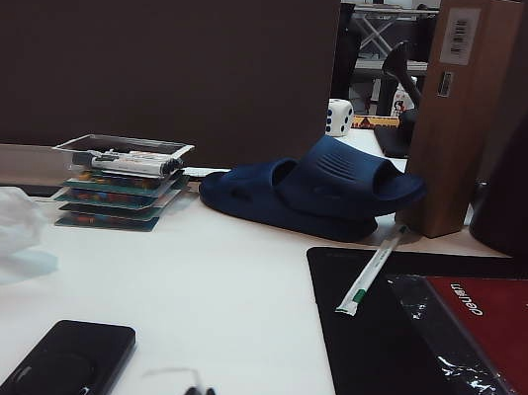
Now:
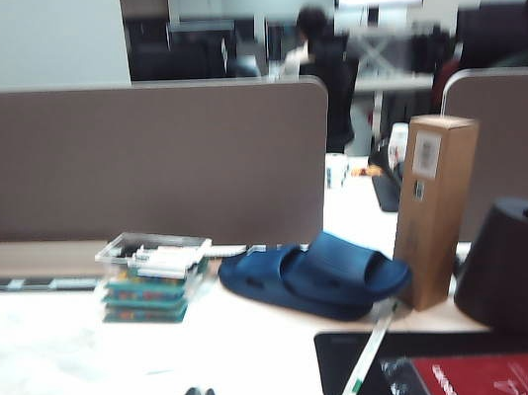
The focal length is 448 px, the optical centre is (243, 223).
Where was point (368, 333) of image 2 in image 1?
[371, 250]
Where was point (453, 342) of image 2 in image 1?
[473, 263]
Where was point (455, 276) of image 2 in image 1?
[472, 206]
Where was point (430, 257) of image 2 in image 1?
[451, 168]
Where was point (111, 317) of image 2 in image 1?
[66, 220]
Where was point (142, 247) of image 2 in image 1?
[112, 150]
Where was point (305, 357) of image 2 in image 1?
[295, 269]
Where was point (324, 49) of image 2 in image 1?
hidden
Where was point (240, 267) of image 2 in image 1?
[225, 178]
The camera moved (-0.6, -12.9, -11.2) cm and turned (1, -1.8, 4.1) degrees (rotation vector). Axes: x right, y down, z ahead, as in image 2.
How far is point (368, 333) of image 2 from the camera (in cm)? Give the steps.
In image 1: (371, 250)
Lens distortion: small
With the camera's turn undone = (371, 250) rotated by (-1, 1.8, -4.1) degrees = (388, 248)
Parallax in y = 248 - 333 = -85 px
Pixels from centre = 248 - 223 = 25 px
Depth = (focal length * move down - pixels from centre * move ahead) / parallax = (448 * (-12.9) - 25 * (-11.2)) / (-85) = (-5779.2 - (-280)) / (-85) = -5499.2 / (-85) = 64.7 cm
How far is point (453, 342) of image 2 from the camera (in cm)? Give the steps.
In image 1: (473, 263)
Lens distortion: small
With the camera's turn undone = (473, 263) rotated by (-1, 1.8, -4.1) degrees = (494, 254)
Parallax in y = 254 - 342 = -88 px
Pixels from centre = 254 - 223 = 31 px
Depth = (focal length * move down - pixels from centre * move ahead) / parallax = (448 * (-12.9) - 31 * (-11.2)) / (-88) = (-5779.2 - (-347.2)) / (-88) = -5432 / (-88) = 61.7 cm
